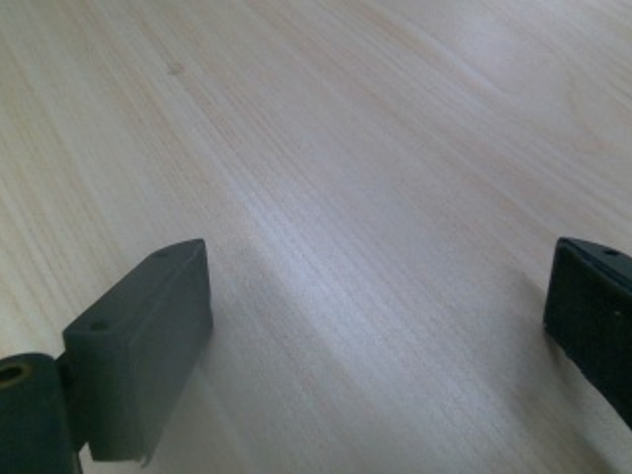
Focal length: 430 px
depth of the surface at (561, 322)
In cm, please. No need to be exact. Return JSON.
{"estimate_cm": 8}
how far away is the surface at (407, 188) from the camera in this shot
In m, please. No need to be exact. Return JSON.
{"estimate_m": 0.12}
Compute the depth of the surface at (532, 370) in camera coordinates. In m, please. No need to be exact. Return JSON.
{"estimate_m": 0.10}
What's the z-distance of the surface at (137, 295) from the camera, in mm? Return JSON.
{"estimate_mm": 69}
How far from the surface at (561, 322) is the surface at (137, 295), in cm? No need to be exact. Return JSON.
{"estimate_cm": 8}
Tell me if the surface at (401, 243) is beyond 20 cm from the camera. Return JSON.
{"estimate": false}
